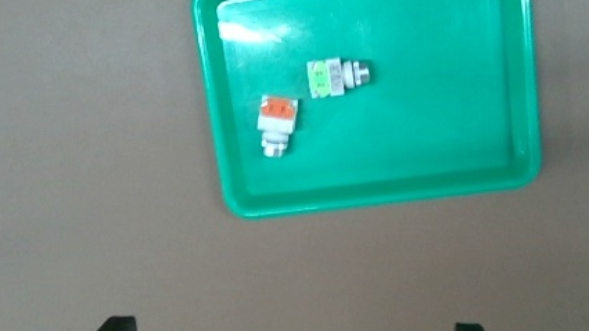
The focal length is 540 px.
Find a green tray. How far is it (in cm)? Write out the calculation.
Pixel: (444, 121)
Endpoints: (207, 105), (534, 59)
Span in pixels = sqrt((534 - 207)**2 + (105 - 59)**2) = 330 px
Real span ~ 33.8 cm
Depth = focal length * real span / span in pixels = 540 * 33.8 / 330 = 55.3 cm
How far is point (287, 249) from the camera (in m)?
0.610
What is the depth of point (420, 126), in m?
0.581
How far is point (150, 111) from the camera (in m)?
0.585
